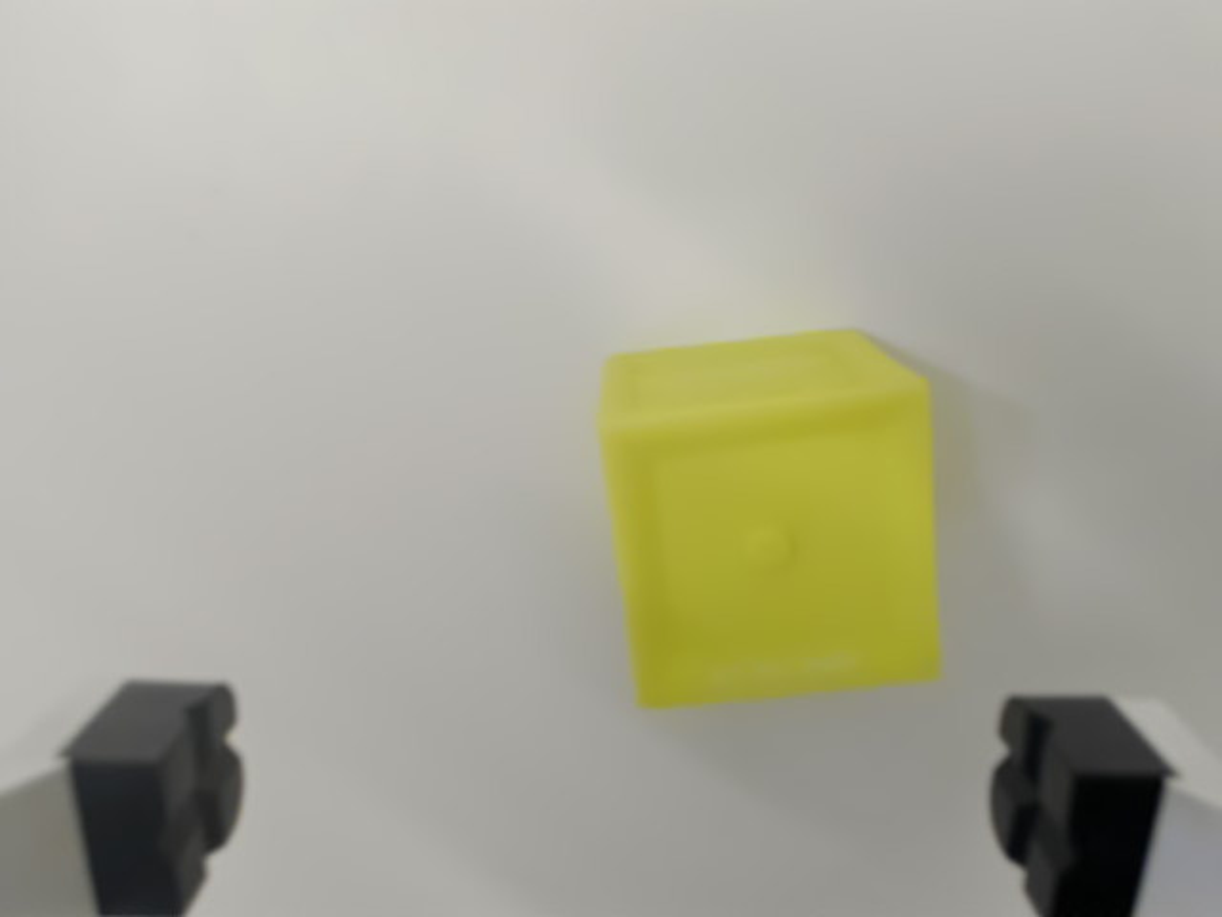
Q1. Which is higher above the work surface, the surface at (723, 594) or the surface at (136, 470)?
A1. surface at (723, 594)

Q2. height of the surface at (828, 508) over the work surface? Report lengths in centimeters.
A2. 4.7

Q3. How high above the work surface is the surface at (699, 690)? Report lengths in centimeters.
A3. 4.8

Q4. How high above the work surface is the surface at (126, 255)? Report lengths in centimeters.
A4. 0.0

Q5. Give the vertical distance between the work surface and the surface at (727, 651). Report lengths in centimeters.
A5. 4.8

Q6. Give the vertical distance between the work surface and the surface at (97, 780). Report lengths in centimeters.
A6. 13.1

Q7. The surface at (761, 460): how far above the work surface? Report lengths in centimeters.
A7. 4.7

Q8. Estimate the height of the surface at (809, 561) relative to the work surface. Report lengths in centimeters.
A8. 4.7

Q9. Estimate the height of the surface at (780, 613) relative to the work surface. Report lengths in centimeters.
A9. 4.7

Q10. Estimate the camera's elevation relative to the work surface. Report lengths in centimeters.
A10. 20.8

